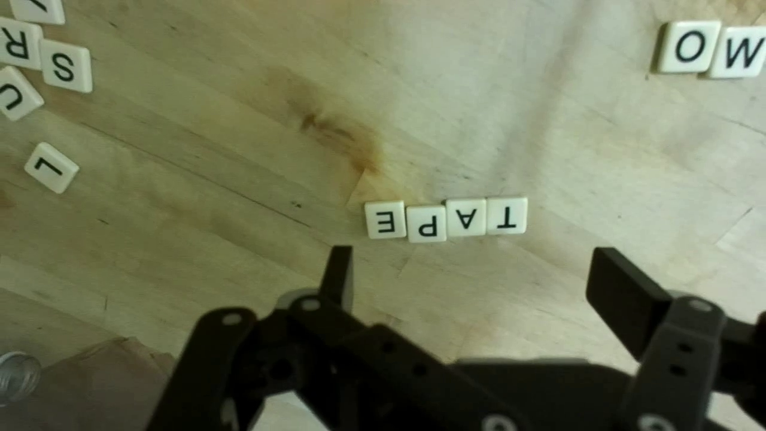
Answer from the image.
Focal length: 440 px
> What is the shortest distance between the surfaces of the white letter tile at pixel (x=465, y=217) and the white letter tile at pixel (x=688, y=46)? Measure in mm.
86 millimeters
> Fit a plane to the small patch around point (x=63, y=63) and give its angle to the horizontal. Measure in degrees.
2 degrees
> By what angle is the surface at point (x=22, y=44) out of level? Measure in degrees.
1 degree
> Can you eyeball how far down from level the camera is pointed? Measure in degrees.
64 degrees
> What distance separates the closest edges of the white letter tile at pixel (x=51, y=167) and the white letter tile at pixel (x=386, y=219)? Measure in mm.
138 millimeters
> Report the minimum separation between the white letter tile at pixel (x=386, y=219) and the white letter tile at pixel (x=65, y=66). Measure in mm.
130 millimeters
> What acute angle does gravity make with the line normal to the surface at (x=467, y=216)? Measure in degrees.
3 degrees
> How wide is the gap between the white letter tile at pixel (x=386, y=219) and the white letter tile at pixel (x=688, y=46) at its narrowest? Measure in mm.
118 millimeters
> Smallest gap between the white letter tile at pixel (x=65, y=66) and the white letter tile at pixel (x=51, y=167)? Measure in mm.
30 millimeters
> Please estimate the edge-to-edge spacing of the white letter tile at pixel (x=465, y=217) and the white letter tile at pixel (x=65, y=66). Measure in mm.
165 millimeters
